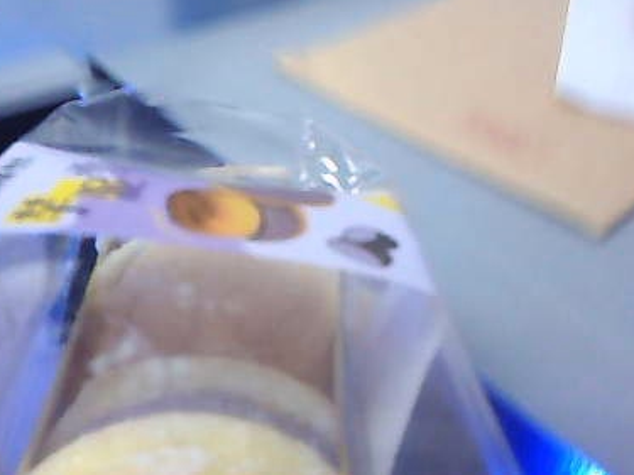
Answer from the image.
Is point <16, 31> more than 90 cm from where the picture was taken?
no

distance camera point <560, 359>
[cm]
19.8 cm

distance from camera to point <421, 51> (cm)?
32.4 cm

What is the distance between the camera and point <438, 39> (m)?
0.335 m

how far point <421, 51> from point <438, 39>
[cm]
1.6 cm

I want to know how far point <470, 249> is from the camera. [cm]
22.8 cm

